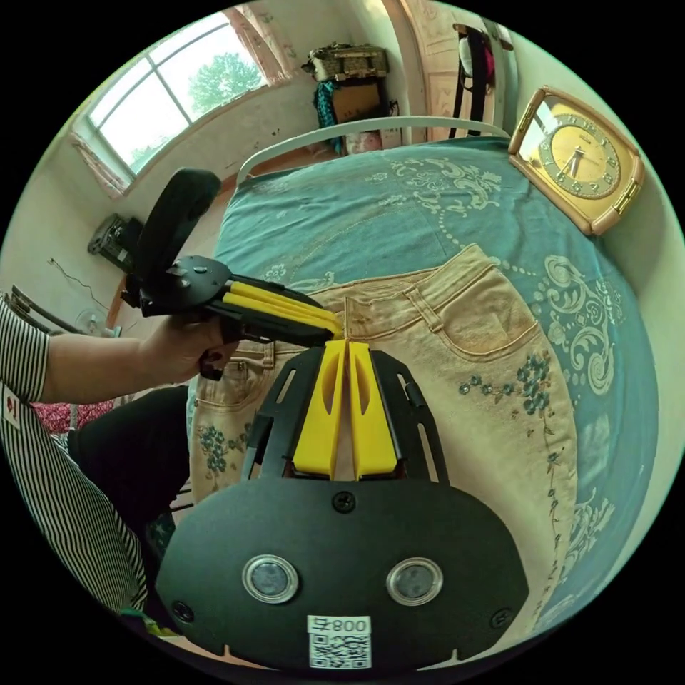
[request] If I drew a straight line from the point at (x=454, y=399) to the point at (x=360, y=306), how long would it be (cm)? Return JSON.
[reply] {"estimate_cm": 14.1}
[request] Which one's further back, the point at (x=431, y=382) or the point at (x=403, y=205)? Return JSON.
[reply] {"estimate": "point at (x=403, y=205)"}
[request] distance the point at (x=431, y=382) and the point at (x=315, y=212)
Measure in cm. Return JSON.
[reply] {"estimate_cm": 34.5}
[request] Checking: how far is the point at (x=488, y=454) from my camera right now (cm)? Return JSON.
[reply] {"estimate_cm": 15.1}
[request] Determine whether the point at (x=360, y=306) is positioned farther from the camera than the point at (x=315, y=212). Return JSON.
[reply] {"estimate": false}
